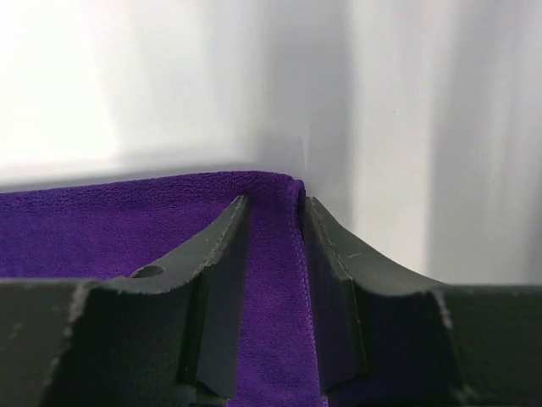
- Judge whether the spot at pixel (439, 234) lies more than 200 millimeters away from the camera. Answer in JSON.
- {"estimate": false}
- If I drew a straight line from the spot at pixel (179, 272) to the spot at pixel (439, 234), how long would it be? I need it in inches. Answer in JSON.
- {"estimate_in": 5.2}
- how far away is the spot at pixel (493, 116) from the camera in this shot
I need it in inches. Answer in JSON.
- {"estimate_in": 5.6}
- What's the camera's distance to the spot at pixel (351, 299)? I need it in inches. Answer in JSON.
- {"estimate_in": 2.7}
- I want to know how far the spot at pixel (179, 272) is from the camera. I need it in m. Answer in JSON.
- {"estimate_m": 0.075}
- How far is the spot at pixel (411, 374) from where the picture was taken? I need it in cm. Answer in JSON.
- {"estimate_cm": 4.4}
